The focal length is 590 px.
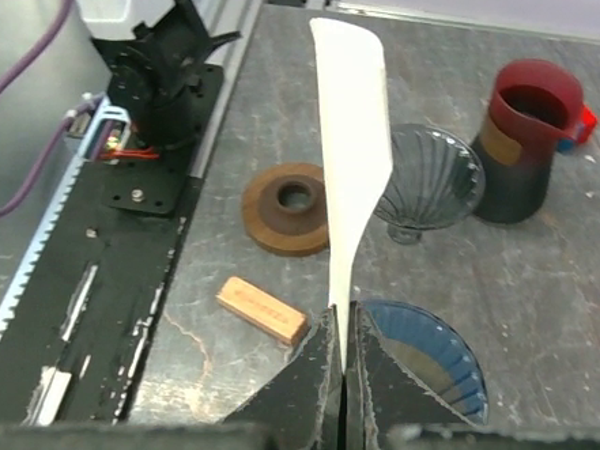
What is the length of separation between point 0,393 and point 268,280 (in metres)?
0.226

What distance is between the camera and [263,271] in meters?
0.526

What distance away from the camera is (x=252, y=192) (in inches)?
22.03

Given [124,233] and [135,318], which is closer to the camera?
[135,318]

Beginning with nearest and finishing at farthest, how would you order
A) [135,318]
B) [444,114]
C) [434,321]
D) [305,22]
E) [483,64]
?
[434,321], [135,318], [444,114], [483,64], [305,22]

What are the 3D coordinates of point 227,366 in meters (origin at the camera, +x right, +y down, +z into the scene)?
(-0.058, 0.115, 0.478)

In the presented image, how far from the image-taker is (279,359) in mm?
481

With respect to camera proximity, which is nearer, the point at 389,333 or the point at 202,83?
the point at 389,333

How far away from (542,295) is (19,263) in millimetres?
462

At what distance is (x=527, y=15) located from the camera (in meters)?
0.761

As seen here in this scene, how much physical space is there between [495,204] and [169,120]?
0.311 metres

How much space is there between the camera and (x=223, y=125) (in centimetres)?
62.4

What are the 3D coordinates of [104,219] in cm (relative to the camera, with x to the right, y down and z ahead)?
(-17.9, -0.4, 55.8)

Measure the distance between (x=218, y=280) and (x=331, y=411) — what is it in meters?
0.448

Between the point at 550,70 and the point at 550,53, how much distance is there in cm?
23.0

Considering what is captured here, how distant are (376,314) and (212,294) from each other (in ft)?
0.817

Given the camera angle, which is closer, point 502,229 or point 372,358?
point 372,358

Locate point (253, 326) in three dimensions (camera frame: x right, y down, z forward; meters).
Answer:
(-0.038, 0.086, 0.497)

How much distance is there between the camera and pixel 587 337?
480mm

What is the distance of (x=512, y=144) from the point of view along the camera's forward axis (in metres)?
0.473

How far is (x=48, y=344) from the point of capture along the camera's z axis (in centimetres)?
49.1

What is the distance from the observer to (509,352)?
0.476 m

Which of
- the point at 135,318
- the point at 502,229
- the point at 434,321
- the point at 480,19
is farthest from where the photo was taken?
the point at 480,19
